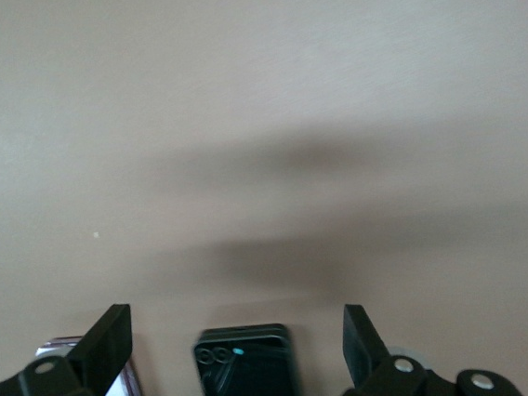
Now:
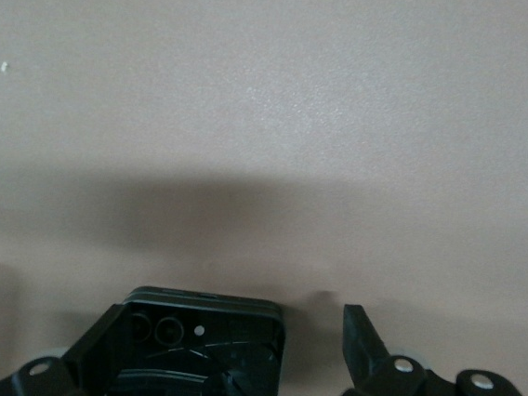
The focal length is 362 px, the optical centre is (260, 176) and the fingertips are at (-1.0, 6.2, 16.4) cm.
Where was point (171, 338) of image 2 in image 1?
[224, 359]
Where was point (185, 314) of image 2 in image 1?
[228, 344]
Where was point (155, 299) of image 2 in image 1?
[211, 338]
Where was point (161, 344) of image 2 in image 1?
[220, 362]
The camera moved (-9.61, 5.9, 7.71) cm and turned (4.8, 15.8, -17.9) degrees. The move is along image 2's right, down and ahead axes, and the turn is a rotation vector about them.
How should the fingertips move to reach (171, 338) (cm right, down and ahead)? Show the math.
Match in image 1: (224, 359)
Lens distortion: small
Without the rotation = (224, 359) rotated by (-4.8, -15.8, 17.9) degrees = (44, 378)
Parallax in x = 44 - 171 = -127 px
Pixels from centre = 44 - 260 = -216 px
Depth = (focal length * move right - pixels from centre * move ahead) / parallax = (362 * (-9.61) - (-216) * 7.71) / (-127) = (-3478.82 - (-1665.36)) / (-127) = -1813.46 / (-127) = 14.3 cm
Right of the camera = (x - centre x) * depth / focal length = (171 - 260) * 14.3 / 362 = -3.5 cm
Down from the camera = (y - centre y) * depth / focal length = (338 - 176) * 14.3 / 362 = 6.4 cm
Offset = (right, down, depth) - fingertips = (-3.5, 6.4, 14.3) - (-1.0, 6.2, 16.4) = (-2.5, 0.2, -2.1) cm
Between the fingers? maybe
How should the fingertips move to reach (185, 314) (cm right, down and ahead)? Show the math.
Match in image 1: (228, 344)
Lens distortion: small
Without the rotation = (228, 344) rotated by (-4.8, -15.8, 17.9) degrees = (56, 362)
Parallax in x = 56 - 185 = -129 px
Pixels from centre = 56 - 260 = -204 px
Depth = (focal length * move right - pixels from centre * move ahead) / parallax = (362 * (-9.61) - (-204) * 7.71) / (-129) = (-3478.82 - (-1572.84)) / (-129) = -1905.98 / (-129) = 14.8 cm
Right of the camera = (x - centre x) * depth / focal length = (185 - 260) * 14.8 / 362 = -3.1 cm
Down from the camera = (y - centre y) * depth / focal length = (314 - 176) * 14.8 / 362 = 5.6 cm
Offset = (right, down, depth) - fingertips = (-3.1, 5.6, 14.8) - (-1.0, 6.2, 16.4) = (-2.1, -0.6, -1.6) cm
Between the fingers? maybe
